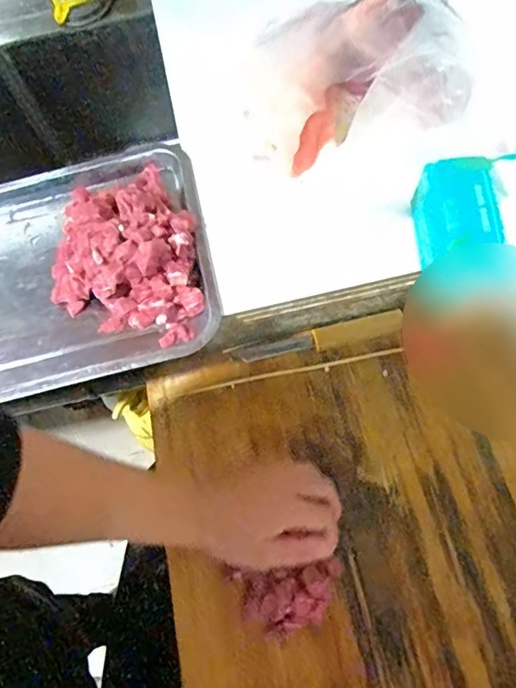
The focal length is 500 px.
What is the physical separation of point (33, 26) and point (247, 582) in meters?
0.801

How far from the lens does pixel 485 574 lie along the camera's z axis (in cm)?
43.5

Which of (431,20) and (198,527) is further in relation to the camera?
(431,20)

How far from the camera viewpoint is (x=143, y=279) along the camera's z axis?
1.517 feet

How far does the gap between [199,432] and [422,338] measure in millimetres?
241

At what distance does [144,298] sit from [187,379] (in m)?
0.099

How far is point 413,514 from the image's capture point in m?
0.455

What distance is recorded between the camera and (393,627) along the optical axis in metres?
0.420

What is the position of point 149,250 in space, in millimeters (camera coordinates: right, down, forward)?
(-98, -84, 452)

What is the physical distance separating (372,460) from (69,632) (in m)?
0.480

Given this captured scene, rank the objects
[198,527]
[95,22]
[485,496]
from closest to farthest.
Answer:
[198,527] → [485,496] → [95,22]

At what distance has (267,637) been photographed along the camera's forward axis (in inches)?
16.68

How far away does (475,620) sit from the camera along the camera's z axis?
0.418 m

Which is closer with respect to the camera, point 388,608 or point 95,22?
point 388,608

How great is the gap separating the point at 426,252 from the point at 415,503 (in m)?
0.230

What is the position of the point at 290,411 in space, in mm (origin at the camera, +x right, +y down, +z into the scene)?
(32, 68, 500)

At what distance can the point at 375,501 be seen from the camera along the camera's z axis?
1.512 feet

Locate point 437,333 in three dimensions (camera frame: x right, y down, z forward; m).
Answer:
(0.175, -0.010, 0.491)

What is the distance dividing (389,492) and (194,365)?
22.9 cm

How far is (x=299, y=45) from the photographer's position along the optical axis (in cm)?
50.7

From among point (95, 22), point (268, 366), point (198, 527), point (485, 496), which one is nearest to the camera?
point (198, 527)

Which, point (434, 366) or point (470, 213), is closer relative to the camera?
point (470, 213)

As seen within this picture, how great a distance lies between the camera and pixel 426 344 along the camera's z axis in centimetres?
49.8
